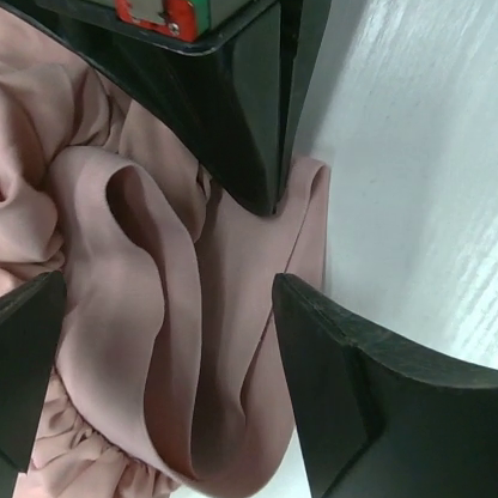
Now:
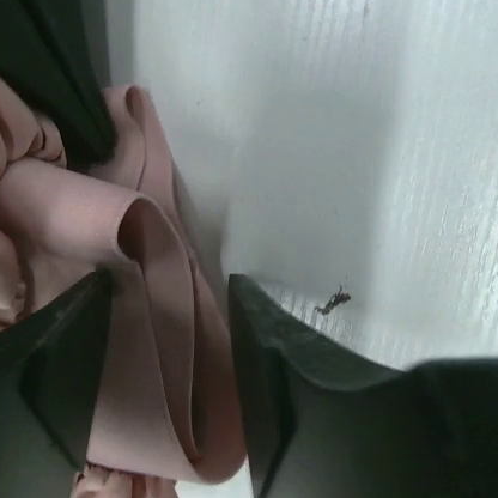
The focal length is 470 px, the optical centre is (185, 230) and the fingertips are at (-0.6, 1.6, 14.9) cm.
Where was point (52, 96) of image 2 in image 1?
[264, 152]
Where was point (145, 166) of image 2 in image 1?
[301, 231]
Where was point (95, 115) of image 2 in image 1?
[281, 175]
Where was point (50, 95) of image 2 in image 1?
[263, 150]
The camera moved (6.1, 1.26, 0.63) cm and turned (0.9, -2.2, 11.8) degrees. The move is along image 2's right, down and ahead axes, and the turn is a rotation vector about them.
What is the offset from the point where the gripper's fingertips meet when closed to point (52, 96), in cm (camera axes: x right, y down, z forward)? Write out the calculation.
In image 1: (264, 152)
Lens distortion: small
Without the rotation = (264, 152) rotated by (-0.9, 2.2, -11.8) degrees = (265, 143)
Disparity in x = 265 - 52 = 213 px
Pixels from centre = 265 - 185 = 80 px
Depth = (focal length × move right - pixels from centre × move ahead) / disparity = (470 × 6.1 - 80 × 0.63) / 213 = (2867 - 50.4) / 213 = 2816.6 / 213 = 13.2 cm
Right of the camera = (x - centre x) × depth / focal length = (52 - 185) × 13.2 / 470 = -3.7 cm
Down from the camera = (y - centre y) × depth / focal length = (96 - 230) × 13.2 / 470 = -3.8 cm
Offset = (right, down, depth) - fingertips = (-3.7, -3.8, 13.2) - (-0.6, 1.6, 14.9) = (-3.1, -5.4, -1.7) cm
Between the fingers? no
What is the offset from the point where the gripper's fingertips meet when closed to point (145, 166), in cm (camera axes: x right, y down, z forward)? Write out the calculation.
In image 1: (301, 231)
Lens distortion: small
Without the rotation = (301, 231) rotated by (-0.9, 2.2, -11.8) degrees = (319, 213)
Disparity in x = 319 - 145 = 174 px
Pixels from centre = 319 - 185 = 134 px
Depth = (focal length × move right - pixels from centre × move ahead) / disparity = (470 × 6.1 - 134 × 0.63) / 174 = (2867 - 84.42) / 174 = 2782.58 / 174 = 16.0 cm
Right of the camera = (x - centre x) × depth / focal length = (145 - 185) × 16.0 / 470 = -1.4 cm
Down from the camera = (y - centre y) × depth / focal length = (166 - 230) × 16.0 / 470 = -2.2 cm
Offset = (right, down, depth) - fingertips = (-1.4, -2.2, 16.0) - (-0.6, 1.6, 14.9) = (-0.8, -3.8, 1.1) cm
Between the fingers? no
